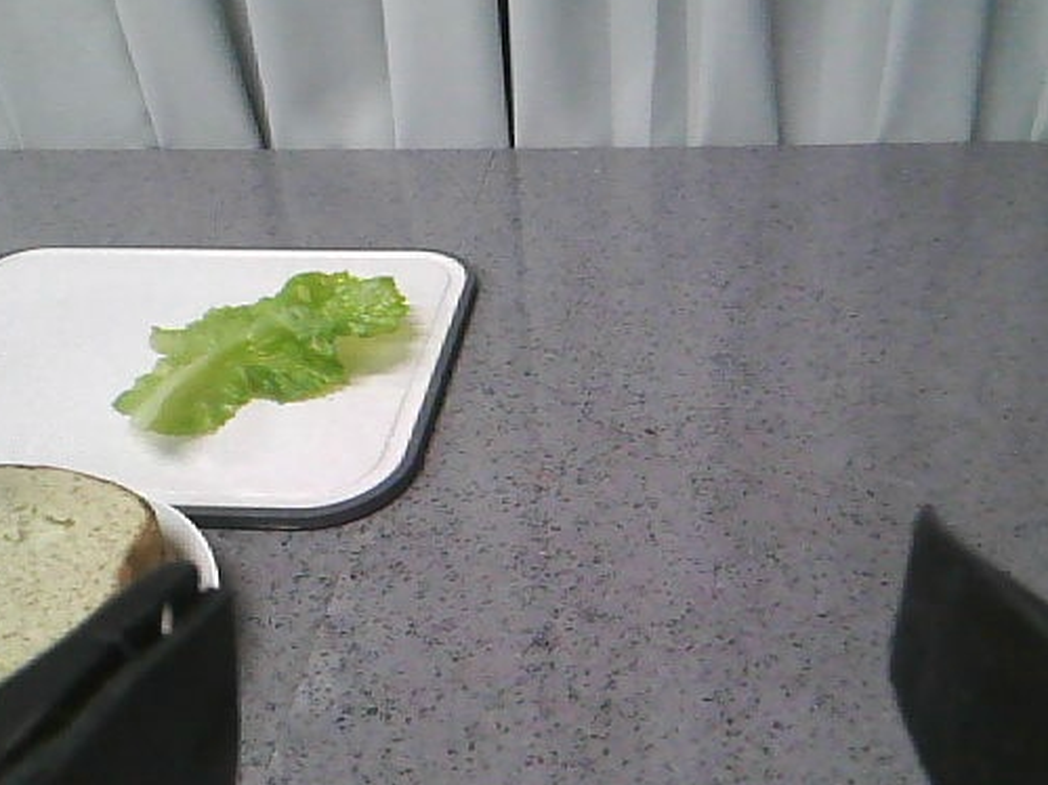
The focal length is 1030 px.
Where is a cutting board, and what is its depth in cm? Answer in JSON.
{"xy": [9, 374], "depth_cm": 54.0}
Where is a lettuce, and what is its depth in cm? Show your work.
Position in the image: (271, 349)
Opposite edges: (117, 407), (404, 299)
Size in pixels = sqrt((404 - 117)^2 + (407 - 299)^2) = 307 px
Physical size ≈ 14.9 cm
Distance = focal length * physical size / size in pixels = 1030 * 14.9 / 307 = 50.0 cm
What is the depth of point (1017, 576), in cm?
39.6
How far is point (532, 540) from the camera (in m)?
0.425
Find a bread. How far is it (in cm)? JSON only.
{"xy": [13, 548], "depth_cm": 36.3}
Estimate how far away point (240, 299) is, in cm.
59.9
